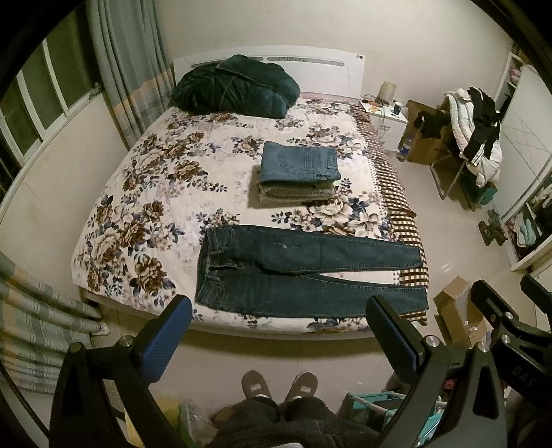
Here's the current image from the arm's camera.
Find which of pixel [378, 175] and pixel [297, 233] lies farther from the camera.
pixel [378, 175]
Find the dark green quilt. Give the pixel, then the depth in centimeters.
[234, 86], 119.3 centimetres
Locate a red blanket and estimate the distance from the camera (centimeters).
no red blanket in this image
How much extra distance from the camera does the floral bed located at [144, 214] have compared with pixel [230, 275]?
13.8 centimetres
